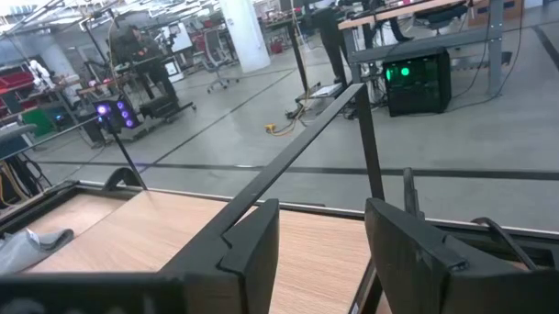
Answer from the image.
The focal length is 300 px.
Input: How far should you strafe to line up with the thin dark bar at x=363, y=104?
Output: Roughly 1.6 in to the right for the thin dark bar at x=363, y=104.
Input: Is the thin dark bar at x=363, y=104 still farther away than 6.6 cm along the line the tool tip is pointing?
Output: Yes
